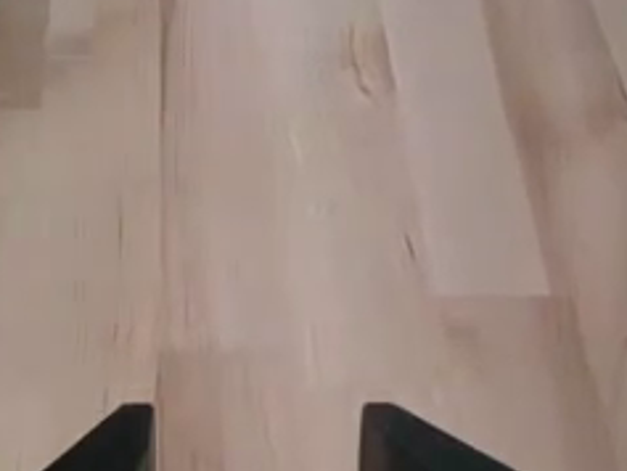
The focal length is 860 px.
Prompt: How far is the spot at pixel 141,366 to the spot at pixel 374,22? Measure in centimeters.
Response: About 18.6 cm

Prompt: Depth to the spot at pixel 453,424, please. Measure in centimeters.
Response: About 27.2 cm

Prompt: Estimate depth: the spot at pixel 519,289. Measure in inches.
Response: About 12.0 in

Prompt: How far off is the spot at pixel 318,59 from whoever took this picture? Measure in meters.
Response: About 0.356 m

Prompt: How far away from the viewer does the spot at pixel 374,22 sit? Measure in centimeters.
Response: About 37.4 cm

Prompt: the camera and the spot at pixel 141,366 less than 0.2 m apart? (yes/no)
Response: No

